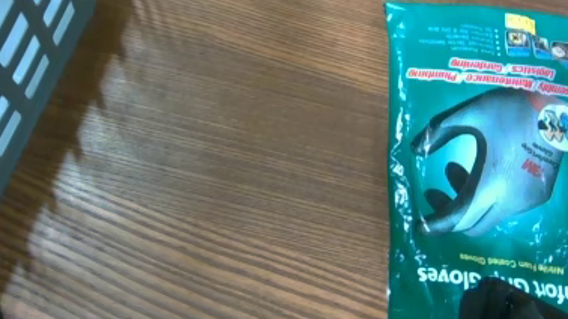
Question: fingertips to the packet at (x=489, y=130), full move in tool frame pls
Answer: right: 0.159 meters, down: 0.062 meters, forward: 0.205 meters

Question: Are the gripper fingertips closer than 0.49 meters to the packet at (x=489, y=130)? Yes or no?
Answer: yes

